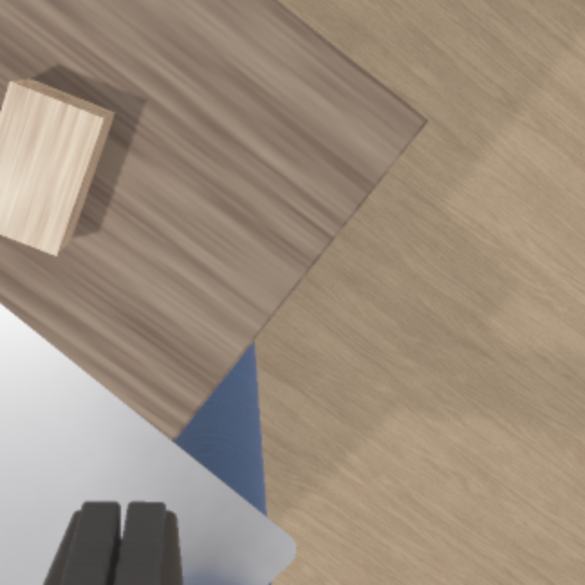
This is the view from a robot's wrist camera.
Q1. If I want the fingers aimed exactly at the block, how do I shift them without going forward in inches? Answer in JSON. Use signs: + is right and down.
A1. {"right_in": -2.4, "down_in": -0.7}

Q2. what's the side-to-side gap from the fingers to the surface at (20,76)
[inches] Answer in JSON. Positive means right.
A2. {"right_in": -3.0}

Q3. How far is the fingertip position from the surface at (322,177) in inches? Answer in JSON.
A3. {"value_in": 12.8}

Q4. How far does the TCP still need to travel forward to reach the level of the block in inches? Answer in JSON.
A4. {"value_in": 11.2}

